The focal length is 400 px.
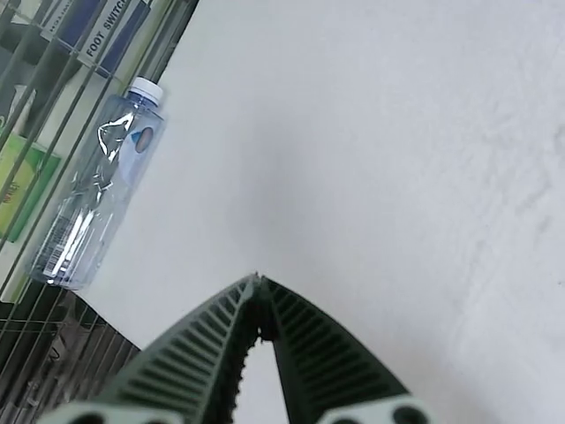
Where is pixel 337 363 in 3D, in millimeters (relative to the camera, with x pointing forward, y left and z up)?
(94, -13, -36)

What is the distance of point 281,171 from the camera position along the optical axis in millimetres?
355

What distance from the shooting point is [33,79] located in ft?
1.435

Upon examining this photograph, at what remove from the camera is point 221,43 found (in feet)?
1.460

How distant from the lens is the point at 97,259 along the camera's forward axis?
43.0 centimetres

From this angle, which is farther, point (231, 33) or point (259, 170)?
point (231, 33)

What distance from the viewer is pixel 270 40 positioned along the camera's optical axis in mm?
409

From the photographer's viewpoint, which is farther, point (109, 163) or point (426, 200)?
point (109, 163)

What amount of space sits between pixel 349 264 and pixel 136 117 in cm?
27.6

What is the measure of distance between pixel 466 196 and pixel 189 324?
0.754ft

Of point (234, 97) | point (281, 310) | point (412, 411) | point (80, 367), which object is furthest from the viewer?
point (80, 367)

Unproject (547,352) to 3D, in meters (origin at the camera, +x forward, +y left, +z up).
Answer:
(0.229, -0.152, -0.081)

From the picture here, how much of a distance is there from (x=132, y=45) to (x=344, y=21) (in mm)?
277

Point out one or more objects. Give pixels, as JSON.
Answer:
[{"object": "clear plastic bottle", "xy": [97, 189]}]

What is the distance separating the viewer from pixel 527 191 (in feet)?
0.843

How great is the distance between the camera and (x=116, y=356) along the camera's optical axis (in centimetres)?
124.7

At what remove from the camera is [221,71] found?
1.415 feet

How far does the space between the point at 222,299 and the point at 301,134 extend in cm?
26.0
